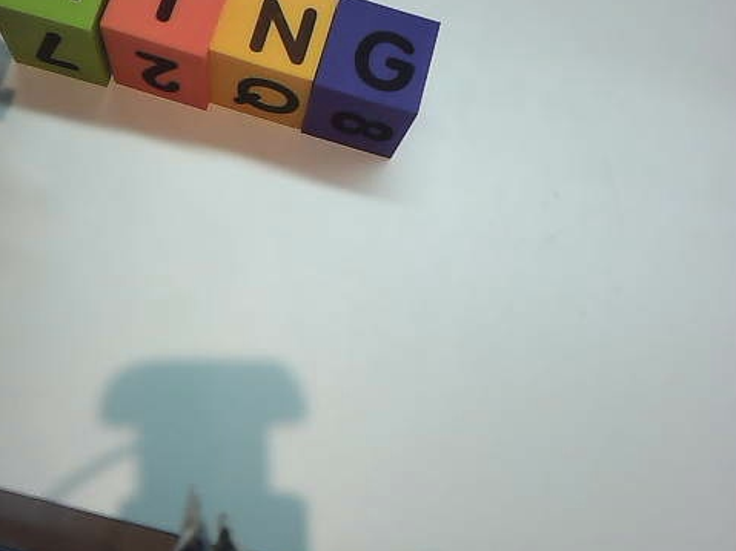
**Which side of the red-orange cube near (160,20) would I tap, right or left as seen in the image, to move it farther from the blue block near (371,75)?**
right

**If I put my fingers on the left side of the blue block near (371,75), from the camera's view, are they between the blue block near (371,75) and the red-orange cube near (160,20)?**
yes

